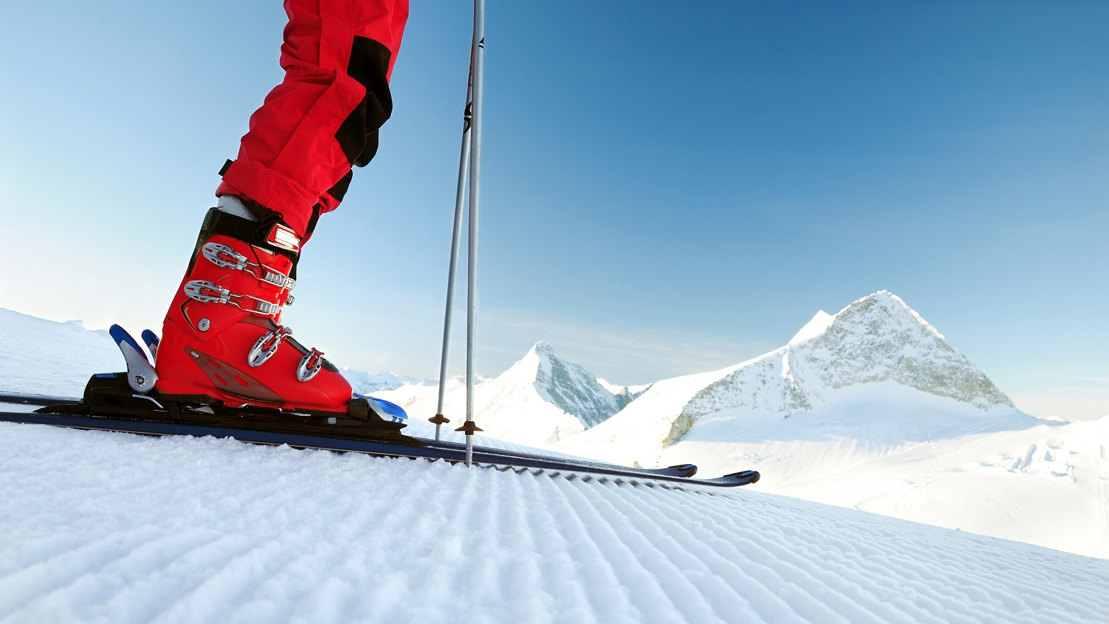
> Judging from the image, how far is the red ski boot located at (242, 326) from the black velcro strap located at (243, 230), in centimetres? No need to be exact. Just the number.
13
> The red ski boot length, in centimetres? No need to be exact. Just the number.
28
